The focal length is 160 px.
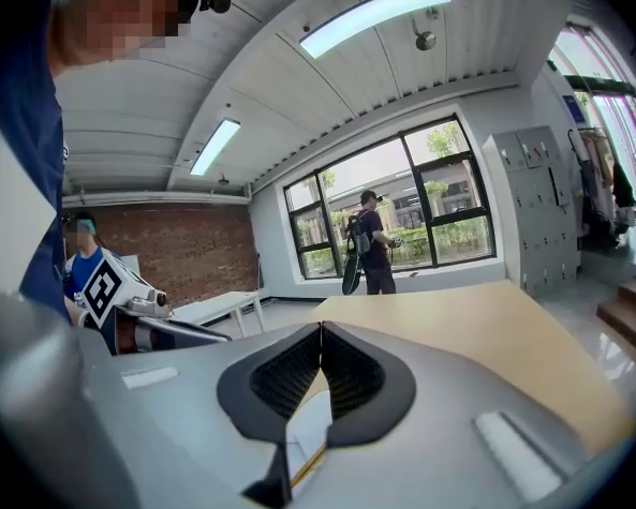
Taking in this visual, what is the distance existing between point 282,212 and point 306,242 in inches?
31.81

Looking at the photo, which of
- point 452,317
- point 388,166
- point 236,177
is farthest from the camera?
point 236,177

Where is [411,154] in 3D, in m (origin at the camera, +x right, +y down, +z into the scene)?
(1.424, -1.512, 1.968)

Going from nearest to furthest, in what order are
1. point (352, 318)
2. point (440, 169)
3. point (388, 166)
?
point (352, 318)
point (440, 169)
point (388, 166)

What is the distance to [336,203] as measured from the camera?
2848 mm

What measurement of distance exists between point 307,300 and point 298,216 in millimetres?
1751

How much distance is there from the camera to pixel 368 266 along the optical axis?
1691mm

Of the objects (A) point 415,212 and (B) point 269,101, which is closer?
(B) point 269,101

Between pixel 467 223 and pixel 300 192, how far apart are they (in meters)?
3.020

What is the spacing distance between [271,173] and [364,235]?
99.53 inches

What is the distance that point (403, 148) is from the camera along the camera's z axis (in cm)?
198.2

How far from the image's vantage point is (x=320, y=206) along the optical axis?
2975mm

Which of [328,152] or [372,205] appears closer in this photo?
[372,205]

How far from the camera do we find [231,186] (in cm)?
328.8

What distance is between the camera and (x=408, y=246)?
231.3cm

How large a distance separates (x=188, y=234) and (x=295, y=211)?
7.211 feet

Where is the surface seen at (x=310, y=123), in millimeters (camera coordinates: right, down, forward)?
(-125, -1894, 1914)

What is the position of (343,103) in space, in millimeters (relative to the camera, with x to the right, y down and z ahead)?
(324, -1981, 1587)

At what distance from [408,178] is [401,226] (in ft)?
2.510

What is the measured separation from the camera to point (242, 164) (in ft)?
8.346

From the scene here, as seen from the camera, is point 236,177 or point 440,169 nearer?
point 440,169

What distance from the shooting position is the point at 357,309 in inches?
30.11

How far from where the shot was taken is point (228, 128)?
49.41 inches
